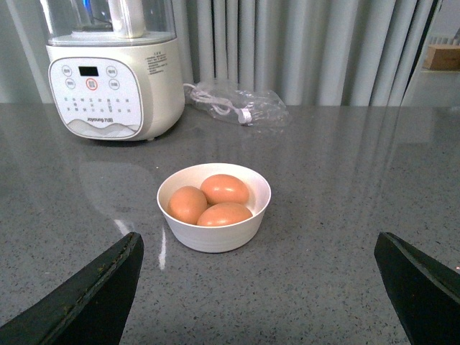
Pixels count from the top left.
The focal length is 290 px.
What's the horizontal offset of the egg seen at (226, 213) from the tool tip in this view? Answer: Should be 1.3 cm to the left.
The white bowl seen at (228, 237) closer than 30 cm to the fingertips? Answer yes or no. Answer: Yes.
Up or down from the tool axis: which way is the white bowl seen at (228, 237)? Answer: Move down.
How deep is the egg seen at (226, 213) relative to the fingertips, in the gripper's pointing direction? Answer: Approximately 14.6 cm.
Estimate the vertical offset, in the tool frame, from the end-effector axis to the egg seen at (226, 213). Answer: Go 10.1 cm down.
